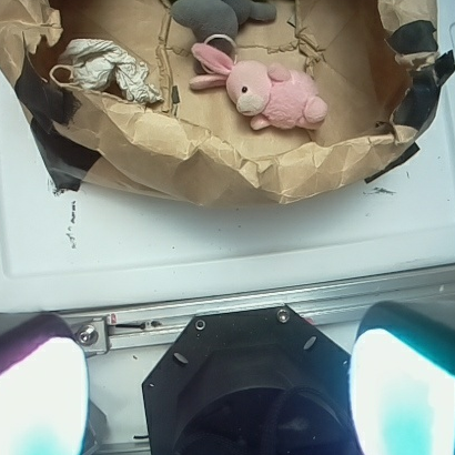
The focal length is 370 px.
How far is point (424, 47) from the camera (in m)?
0.181
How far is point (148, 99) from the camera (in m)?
0.268
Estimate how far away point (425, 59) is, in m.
0.181
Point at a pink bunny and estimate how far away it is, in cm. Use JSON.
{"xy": [275, 94], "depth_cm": 25.6}
